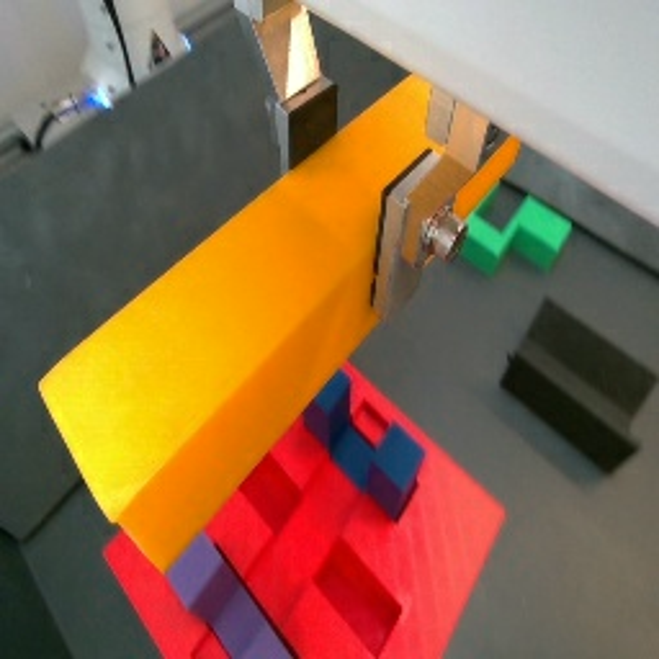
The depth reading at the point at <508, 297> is 48.9 centimetres.
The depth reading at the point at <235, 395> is 11.0 centimetres.
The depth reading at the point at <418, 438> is 35.4 centimetres.
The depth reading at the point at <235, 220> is 14.0 centimetres.
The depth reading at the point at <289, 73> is 14.1 centimetres.
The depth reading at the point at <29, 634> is 31.2 centimetres.
